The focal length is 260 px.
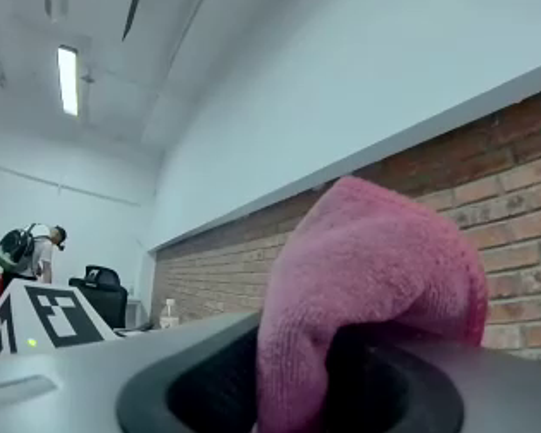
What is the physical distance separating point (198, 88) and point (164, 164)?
1.467 meters

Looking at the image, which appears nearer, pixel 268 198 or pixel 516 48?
pixel 516 48

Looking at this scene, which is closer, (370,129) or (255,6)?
(370,129)

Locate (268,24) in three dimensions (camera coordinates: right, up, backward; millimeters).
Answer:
(-37, 1341, -1529)

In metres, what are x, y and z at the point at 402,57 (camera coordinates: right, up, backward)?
(0.372, 0.446, -0.589)

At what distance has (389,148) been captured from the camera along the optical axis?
661mm

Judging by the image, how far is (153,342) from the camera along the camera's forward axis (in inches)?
2.82

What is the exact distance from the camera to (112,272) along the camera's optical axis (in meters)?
1.847

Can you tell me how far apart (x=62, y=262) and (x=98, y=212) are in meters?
0.885

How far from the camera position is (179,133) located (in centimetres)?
335.8

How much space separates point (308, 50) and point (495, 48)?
0.832 metres

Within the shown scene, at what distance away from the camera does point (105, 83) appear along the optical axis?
270.8 centimetres

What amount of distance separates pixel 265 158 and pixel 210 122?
1200 millimetres

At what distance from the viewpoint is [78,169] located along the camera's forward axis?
3511 mm

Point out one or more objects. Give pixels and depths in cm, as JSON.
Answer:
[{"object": "bunched pink cloth", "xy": [361, 301], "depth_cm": 7.6}]

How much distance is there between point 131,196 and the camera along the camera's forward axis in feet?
12.541

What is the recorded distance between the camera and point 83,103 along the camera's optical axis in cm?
309.3
